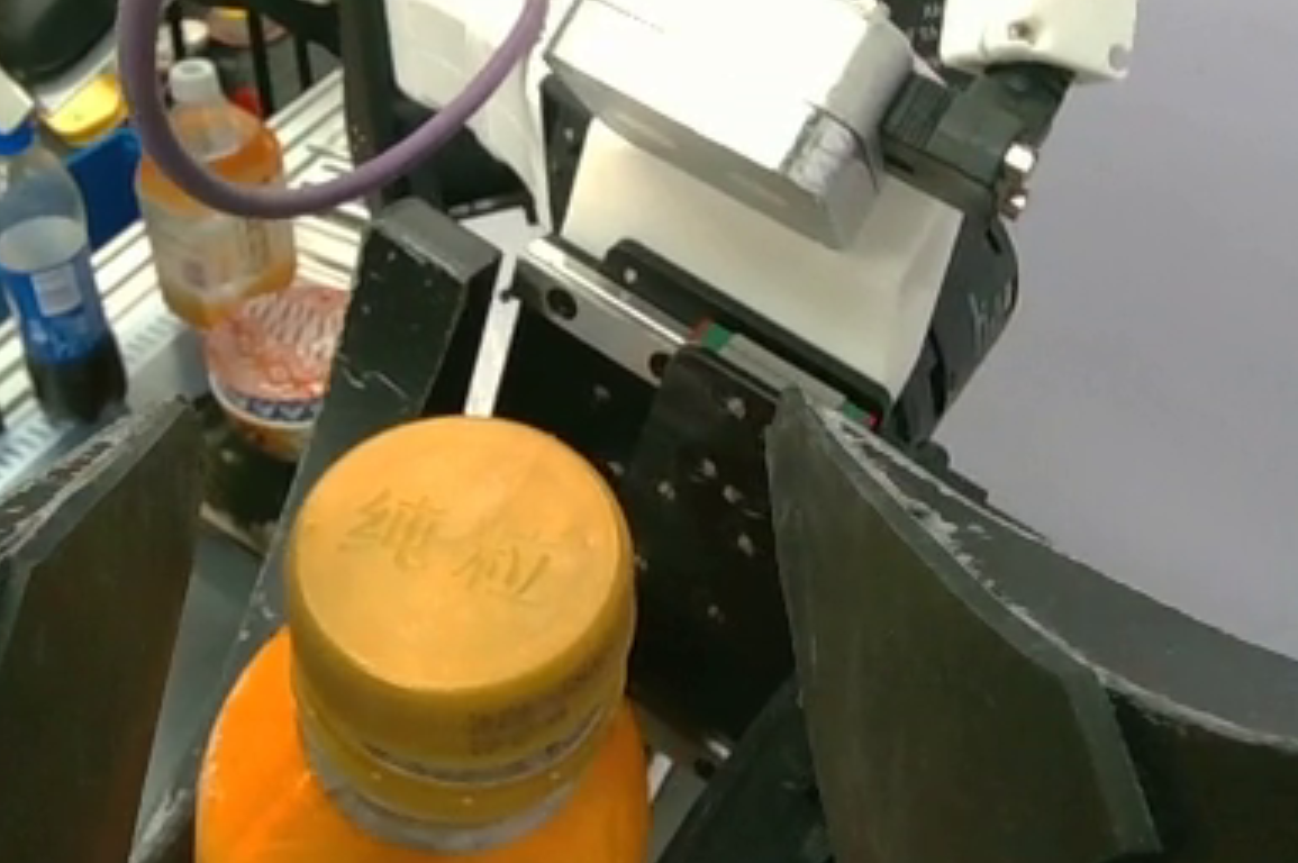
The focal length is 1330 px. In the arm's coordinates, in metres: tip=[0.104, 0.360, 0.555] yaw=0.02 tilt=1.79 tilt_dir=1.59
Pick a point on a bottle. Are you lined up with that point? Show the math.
Bottle: pixel (426, 760)
Going straight down, the gripper lands at: (486, 482)
Error right in the image: about -0.006 m
Error up in the image: about -0.027 m
Image right, in the arm's axes = (cos(yaw), sin(yaw)) = (cos(0.02), sin(0.02)) = (1.000, 0.020)
Image up, in the arm's axes = (-sin(yaw), cos(yaw)) = (-0.020, 1.000)
Move = error right * image right + error up * image up = -0.006 * (1.000, 0.020) + (-0.027) * (-0.020, 1.000) = (-0.005, -0.027) m
New position = tip + move = (0.104, 0.360) + (-0.005, -0.027) = (0.099, 0.333) m
Length of the move = sqrt((-0.005)^2 + (-0.027)^2) = 0.027 m
Lined up (within 0.02 m)? 0.027 >= 0.02, so no
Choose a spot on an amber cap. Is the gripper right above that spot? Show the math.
Amber cap: pixel (463, 554)
Going straight down, the gripper lands at: (486, 482)
Error right in the image: about -0.002 m
Error up in the image: about -0.010 m
Image right, in the arm's axes = (cos(yaw), sin(yaw)) = (cos(0.02), sin(0.02)) = (1.000, 0.020)
Image up, in the arm's axes = (-sin(yaw), cos(yaw)) = (-0.020, 1.000)
Move = error right * image right + error up * image up = -0.002 * (1.000, 0.020) + (-0.010) * (-0.020, 1.000) = (-0.002, -0.010) m
New position = tip + move = (0.104, 0.360) + (-0.002, -0.010) = (0.102, 0.350) m
Length of the move = sqrt((-0.002)^2 + (-0.010)^2) = 0.010 m
Lined up (within 0.02 m)? 0.010 < 0.02, so yes
